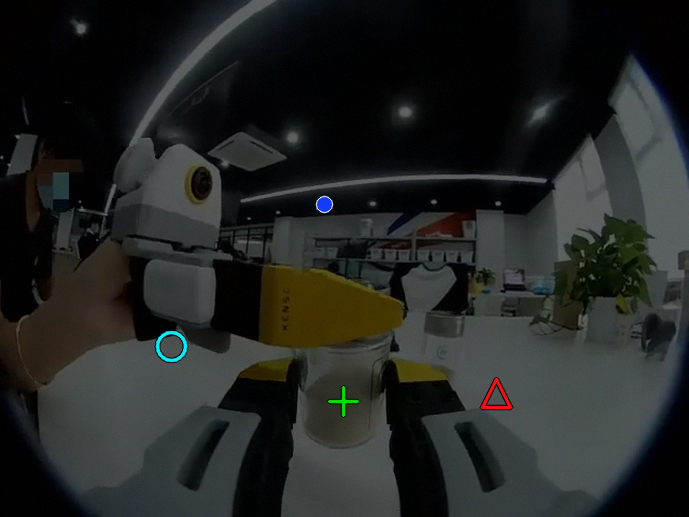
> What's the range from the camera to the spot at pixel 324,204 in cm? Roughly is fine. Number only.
571
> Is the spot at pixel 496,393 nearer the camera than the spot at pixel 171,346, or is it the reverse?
spot at pixel 496,393
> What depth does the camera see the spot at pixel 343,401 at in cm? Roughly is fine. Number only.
9
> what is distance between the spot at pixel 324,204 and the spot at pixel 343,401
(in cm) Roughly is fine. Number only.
583
